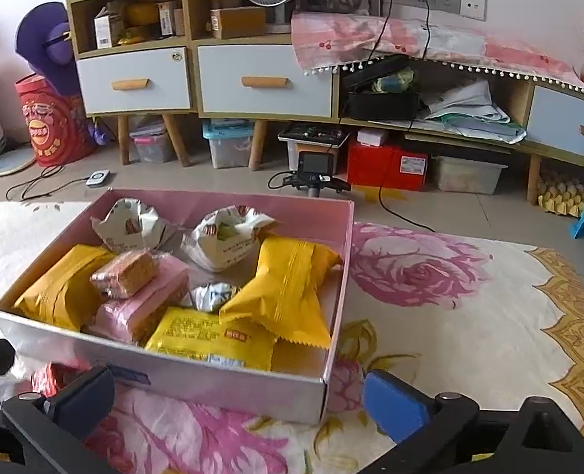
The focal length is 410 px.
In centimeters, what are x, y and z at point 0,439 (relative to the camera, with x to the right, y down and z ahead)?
(-6.2, 4.3, 6.4)

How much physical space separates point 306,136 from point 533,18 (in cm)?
88.2

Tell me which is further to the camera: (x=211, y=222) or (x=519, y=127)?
(x=519, y=127)

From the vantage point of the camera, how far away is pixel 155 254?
0.311 metres

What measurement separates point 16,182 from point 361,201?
3.951 ft

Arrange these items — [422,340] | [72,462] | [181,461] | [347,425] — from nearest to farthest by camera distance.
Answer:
[72,462] < [181,461] < [347,425] < [422,340]

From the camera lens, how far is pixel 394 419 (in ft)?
0.350

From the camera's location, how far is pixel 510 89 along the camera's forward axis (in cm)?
102.3

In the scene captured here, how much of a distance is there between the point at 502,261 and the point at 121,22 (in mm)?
1235

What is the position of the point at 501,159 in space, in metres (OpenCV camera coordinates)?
(0.620, -0.236, 1.090)

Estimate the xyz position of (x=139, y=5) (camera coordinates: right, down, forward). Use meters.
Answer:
(-0.455, -0.749, 1.093)

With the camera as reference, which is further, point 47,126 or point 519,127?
point 47,126

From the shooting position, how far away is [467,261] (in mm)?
378

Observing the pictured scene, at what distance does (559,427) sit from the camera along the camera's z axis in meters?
0.070

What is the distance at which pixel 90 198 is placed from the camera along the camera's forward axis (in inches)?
44.03

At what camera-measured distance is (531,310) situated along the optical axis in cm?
32.3

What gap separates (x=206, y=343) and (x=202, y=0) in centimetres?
108.8

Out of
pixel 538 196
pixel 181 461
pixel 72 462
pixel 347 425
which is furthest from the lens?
pixel 538 196

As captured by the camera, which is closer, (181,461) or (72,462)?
(72,462)

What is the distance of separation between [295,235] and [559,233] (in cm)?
101.8

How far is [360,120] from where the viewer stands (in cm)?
107.9

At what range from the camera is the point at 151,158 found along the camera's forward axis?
1.293 meters

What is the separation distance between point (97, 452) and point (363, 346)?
0.648 feet
